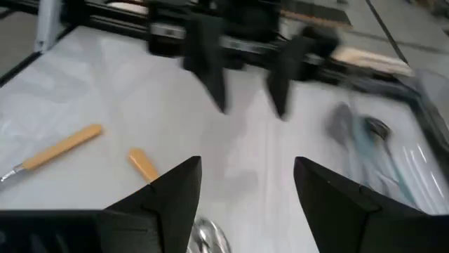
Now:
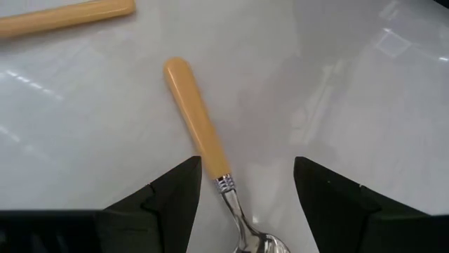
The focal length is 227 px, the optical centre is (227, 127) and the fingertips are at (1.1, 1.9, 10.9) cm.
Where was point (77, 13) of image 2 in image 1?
[70, 143]
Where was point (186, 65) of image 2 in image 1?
[140, 150]
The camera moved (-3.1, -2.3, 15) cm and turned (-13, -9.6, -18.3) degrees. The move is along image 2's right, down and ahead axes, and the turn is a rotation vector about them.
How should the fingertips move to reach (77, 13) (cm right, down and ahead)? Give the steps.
Match in image 1: (70, 143)
Lens distortion: small
Corrected for the turn = (70, 143) rotated by (13, 9.6, 18.3) degrees = (127, 51)
Disparity in x = 127 - 77 = 50 px
Pixels from centre = 127 - 227 = -100 px
Depth = (focal length * move right - pixels from centre * move ahead) / disparity = (227 * (-3.1) - (-100) * 15) / 50 = (-703.7 - (-1500)) / 50 = 796.3 / 50 = 15.9 cm
Right of the camera: about -10.7 cm
Down from the camera: about -8.1 cm
Offset = (right, down, depth) - fingertips = (-10.7, -8.1, 15.9) - (1.1, 1.9, 10.9) = (-11.8, -10.0, 5.0) cm
Between the fingers? no
